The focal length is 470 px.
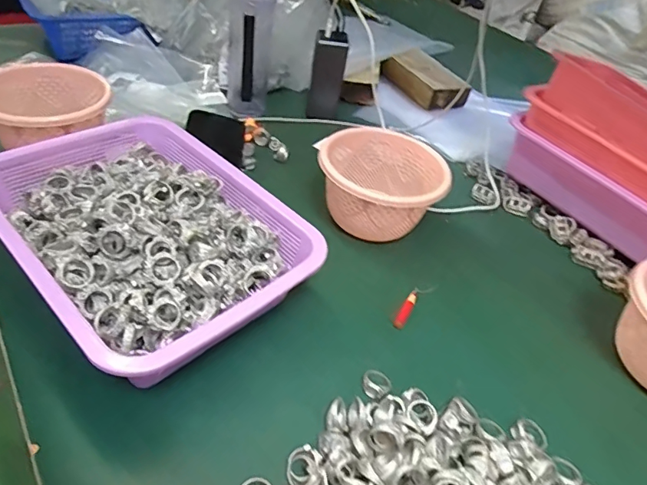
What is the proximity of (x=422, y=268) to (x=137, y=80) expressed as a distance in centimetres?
55.4

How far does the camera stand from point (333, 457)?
346 millimetres

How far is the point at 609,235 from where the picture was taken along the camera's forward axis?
0.616m

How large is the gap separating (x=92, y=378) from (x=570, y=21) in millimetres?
2085

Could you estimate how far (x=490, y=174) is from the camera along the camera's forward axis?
709 mm

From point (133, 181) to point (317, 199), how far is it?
0.224m

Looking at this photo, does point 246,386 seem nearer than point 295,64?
Yes

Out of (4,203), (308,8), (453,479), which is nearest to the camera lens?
(453,479)

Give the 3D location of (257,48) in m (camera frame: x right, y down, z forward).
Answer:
(-0.098, -0.287, 0.691)

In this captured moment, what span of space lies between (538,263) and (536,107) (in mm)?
210

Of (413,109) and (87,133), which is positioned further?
(413,109)

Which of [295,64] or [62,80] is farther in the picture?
[295,64]

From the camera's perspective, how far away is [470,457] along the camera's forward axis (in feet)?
1.239

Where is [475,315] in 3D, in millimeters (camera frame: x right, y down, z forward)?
(161, 78, 519)

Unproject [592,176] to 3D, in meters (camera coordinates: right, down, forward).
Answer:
(0.333, -0.083, 0.608)

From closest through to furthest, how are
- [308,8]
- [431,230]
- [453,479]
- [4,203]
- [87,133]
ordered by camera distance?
[453,479], [4,203], [87,133], [431,230], [308,8]

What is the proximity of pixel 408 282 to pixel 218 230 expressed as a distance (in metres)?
0.219

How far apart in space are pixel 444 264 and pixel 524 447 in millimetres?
218

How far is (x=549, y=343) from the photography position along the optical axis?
52.0 centimetres

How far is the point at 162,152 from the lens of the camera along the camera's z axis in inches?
21.99

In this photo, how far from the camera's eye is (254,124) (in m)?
0.720

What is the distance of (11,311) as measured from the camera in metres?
0.417

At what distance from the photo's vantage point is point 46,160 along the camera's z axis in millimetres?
474
